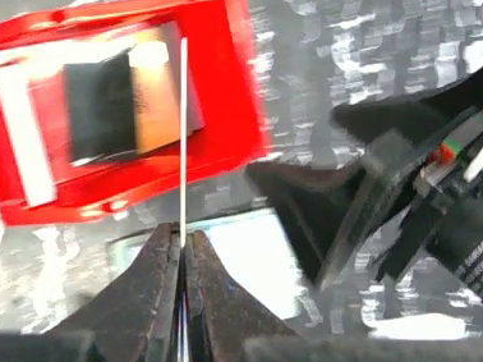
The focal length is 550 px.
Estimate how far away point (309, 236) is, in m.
0.272
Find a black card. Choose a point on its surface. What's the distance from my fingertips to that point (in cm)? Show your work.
Where the fingertips would meet: at (180, 236), depth ≈ 14.9 cm
Black card: at (96, 81), depth ≈ 39.8 cm
Forward = object depth − fingertip depth = 39.8 − 14.9 = 24.9 cm
Right of the fingertips ≈ -6.4 cm
Down from the fingertips ≈ -8.2 cm
Distance = √(forward² + right² + down²) = √(24.9² + (-6.4)² + (-8.2)²) = 27.0 cm
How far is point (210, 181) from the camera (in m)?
0.459
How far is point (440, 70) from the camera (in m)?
0.580
